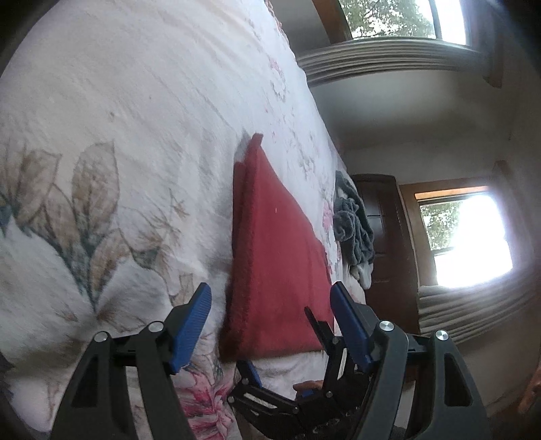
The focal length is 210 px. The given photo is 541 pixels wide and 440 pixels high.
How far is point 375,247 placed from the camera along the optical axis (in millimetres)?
1461

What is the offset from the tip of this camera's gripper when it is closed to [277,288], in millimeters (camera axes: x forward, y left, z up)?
(122, -10, -38)

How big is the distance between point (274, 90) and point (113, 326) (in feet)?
2.034

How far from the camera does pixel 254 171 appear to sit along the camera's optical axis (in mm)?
251

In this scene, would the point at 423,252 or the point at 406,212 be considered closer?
the point at 423,252

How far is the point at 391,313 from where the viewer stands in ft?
3.947

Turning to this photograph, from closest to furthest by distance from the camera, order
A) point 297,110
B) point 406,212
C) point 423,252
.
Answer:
point 297,110
point 423,252
point 406,212

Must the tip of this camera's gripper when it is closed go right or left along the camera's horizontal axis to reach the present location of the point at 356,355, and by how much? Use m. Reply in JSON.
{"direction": "right", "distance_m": 0.038}

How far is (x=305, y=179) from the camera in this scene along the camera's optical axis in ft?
2.027

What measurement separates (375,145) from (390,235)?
116.2 centimetres

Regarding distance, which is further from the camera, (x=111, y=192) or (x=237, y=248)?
(x=237, y=248)

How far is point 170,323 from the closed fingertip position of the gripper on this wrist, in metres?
0.069

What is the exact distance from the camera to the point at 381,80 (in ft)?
4.113

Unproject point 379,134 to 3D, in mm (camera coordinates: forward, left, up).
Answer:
(1857, -1191, 1040)

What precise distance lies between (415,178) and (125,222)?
2264 millimetres

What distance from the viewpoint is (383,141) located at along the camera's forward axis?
1944 mm

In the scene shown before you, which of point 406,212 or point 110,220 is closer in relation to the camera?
point 110,220

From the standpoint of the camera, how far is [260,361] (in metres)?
0.207

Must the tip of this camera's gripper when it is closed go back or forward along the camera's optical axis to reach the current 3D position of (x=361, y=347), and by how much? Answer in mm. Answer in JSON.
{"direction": "back", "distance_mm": 60}

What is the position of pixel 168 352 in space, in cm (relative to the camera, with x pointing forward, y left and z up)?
(6.3, 3.9, -4.7)

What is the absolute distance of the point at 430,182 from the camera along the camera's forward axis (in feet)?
5.159

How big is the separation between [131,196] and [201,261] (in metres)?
0.073

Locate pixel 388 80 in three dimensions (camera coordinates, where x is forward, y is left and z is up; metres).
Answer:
(1.237, -1.039, 1.308)

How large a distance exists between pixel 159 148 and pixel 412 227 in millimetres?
1916

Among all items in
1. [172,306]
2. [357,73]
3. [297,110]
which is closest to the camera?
[172,306]

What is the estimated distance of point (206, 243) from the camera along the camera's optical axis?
0.164 m

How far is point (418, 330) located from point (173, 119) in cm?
169.2
